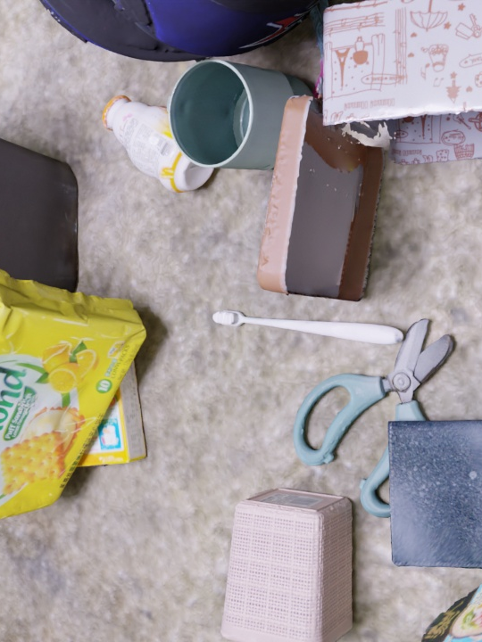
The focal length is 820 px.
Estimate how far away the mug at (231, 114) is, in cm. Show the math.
Edges: (171, 94), (312, 94)
Real size across the line of sight: about 11.6 cm
Size in the image = 312 - 171 = 141 px
Distance = focal length * real size / size in the image = 820 * 11.6 / 141 = 67.5 cm
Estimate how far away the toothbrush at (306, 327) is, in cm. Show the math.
Edges: (212, 316), (403, 336)
Real size across the line of sight: about 16.5 cm
Size in the image = sqrt((403 - 212)^2 + (336 - 316)^2) = 192 px
Distance = focal length * real size / size in the image = 820 * 16.5 / 192 = 70.5 cm
